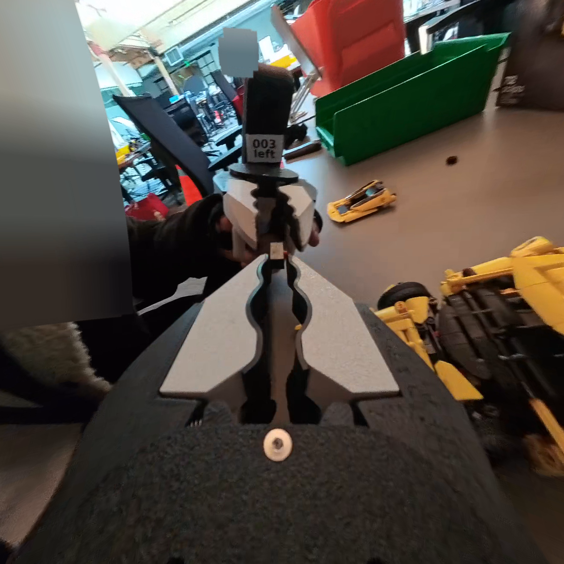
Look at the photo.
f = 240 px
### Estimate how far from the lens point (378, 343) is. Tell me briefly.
Looks like 7.8 cm.

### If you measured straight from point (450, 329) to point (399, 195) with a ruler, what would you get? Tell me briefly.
It's about 26.7 cm.

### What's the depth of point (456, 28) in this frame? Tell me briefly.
Close to 99.1 cm.

